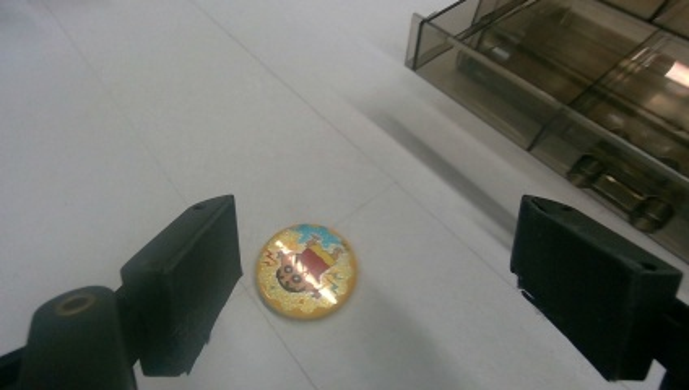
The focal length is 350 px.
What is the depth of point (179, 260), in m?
0.066
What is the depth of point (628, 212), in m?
0.129
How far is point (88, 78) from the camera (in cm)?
22.6
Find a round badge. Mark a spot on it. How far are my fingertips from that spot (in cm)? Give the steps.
Where the fingertips would meet: at (371, 215), depth: about 11.2 cm
Round badge: at (307, 260), depth: about 15.5 cm
Ahead = object depth - fingertip depth = 15.5 - 11.2 = 4.3 cm
Right of the fingertips: about -2.5 cm
Down from the fingertips: about 2.3 cm
Straight-line distance = sqrt(ahead^2 + right^2 + down^2) = sqrt(4.3^2 + (-2.5)^2 + 2.3^2) = 5.5 cm
